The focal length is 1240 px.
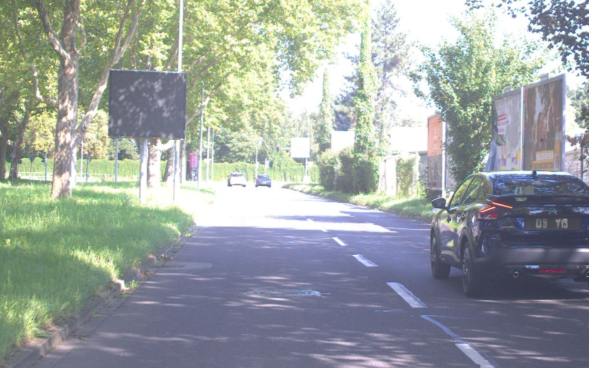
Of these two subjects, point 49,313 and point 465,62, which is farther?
point 465,62

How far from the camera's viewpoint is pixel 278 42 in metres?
54.5

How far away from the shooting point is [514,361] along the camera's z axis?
9.83 m

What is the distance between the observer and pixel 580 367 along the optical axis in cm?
963

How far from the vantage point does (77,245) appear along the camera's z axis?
16.7 meters

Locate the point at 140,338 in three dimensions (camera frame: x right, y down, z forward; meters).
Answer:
(-1.37, 1.36, 11.02)

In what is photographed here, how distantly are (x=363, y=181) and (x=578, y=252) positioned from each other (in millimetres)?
53772

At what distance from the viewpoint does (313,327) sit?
11868mm

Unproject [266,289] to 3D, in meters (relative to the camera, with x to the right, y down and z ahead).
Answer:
(-0.36, 1.33, 15.71)

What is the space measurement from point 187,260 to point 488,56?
17036 millimetres

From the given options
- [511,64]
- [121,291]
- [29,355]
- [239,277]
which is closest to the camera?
[29,355]

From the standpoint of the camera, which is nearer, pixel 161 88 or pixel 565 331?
pixel 565 331

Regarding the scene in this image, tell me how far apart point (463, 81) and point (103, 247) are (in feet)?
72.2

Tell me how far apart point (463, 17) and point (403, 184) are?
2137cm

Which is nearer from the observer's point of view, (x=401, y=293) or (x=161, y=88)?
(x=401, y=293)

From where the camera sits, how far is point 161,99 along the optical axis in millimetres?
39826

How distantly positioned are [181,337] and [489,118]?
84.0ft

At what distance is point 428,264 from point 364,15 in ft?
135

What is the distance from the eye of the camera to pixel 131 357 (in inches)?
390

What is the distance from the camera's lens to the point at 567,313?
1317 centimetres

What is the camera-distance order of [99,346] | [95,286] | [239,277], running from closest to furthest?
1. [99,346]
2. [95,286]
3. [239,277]

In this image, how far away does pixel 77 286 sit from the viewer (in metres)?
12.7

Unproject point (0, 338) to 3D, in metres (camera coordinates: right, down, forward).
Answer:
(-2.12, 1.11, 8.93)
